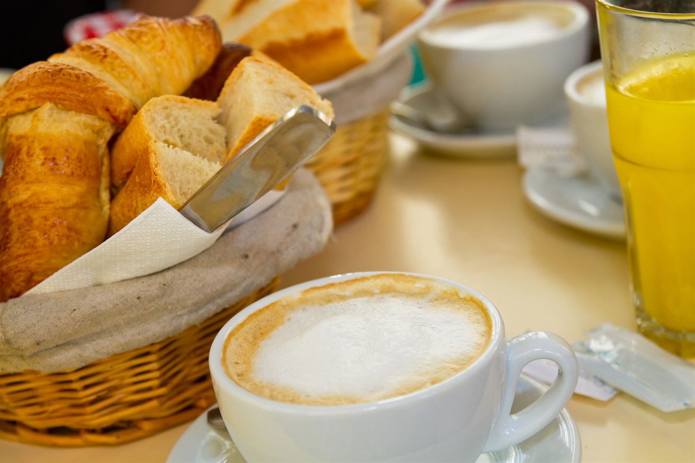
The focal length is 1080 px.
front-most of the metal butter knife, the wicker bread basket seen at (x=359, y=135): The metal butter knife.
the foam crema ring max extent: 9.7 cm.
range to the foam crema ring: 38.3 cm.
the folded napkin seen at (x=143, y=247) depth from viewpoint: 40.7 cm.
